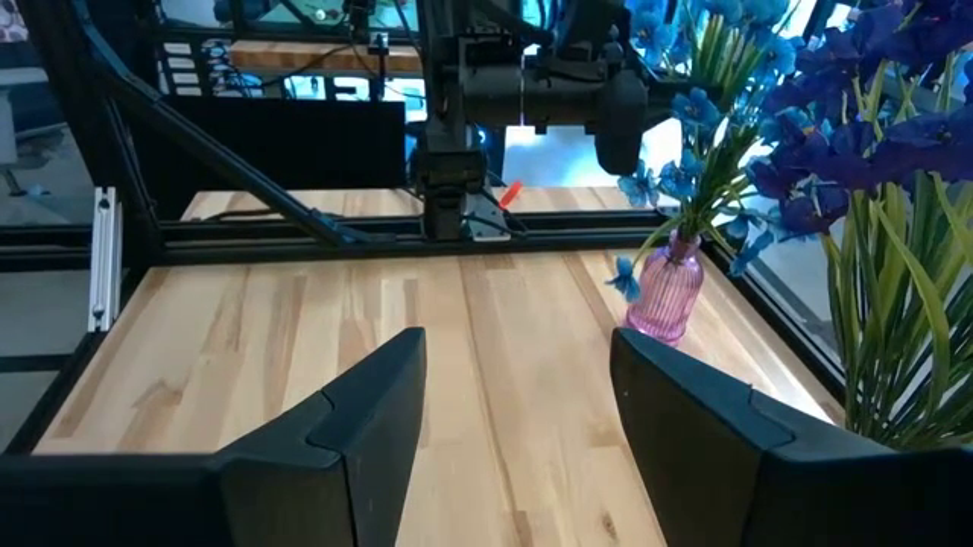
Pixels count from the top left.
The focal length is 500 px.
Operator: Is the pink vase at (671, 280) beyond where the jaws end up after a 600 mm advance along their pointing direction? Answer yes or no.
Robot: No.
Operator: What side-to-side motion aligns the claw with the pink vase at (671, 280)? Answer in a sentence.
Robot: The TCP must translate sideways to align with the pink vase at (671, 280), by 176 mm to the right.
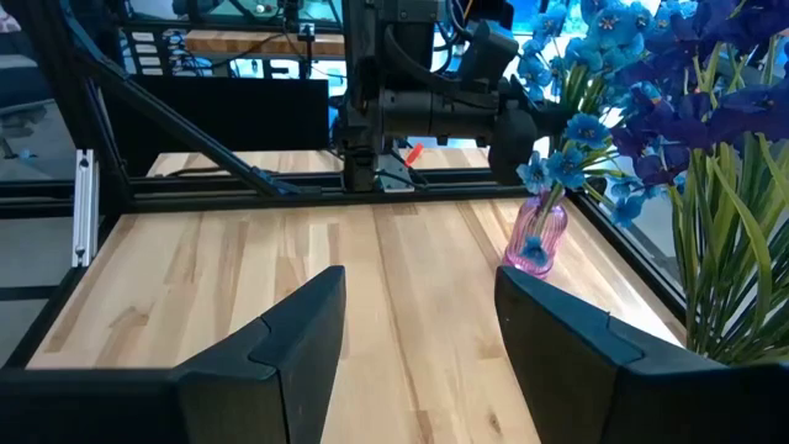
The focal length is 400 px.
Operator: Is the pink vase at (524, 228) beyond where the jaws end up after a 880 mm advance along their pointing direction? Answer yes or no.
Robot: No.
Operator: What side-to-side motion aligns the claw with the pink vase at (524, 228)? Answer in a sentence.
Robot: The TCP must translate sideways to align with the pink vase at (524, 228), by 159 mm to the right.
